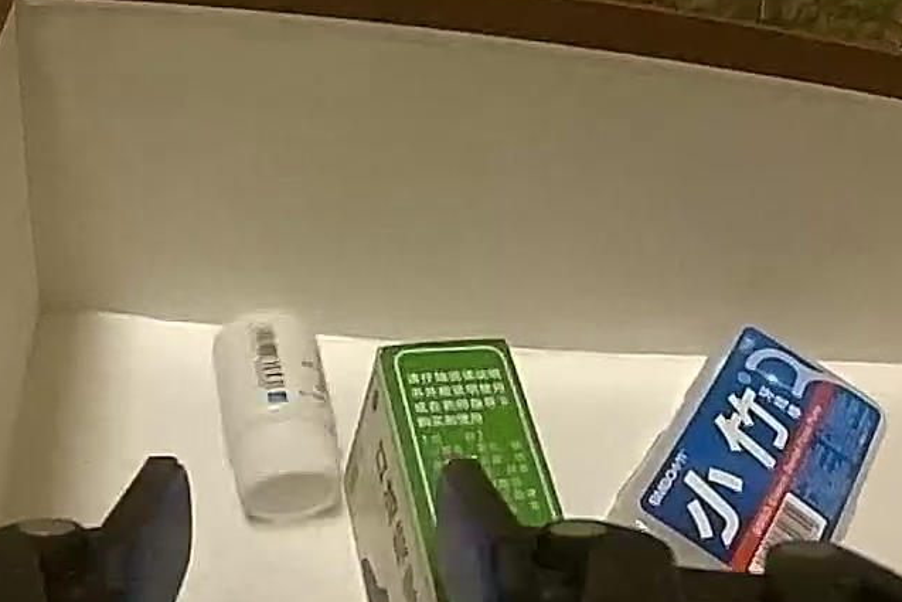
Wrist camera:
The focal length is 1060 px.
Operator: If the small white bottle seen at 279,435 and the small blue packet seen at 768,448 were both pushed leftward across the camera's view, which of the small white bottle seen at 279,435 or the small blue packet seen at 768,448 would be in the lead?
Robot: the small white bottle
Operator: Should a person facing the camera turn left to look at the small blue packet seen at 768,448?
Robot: yes
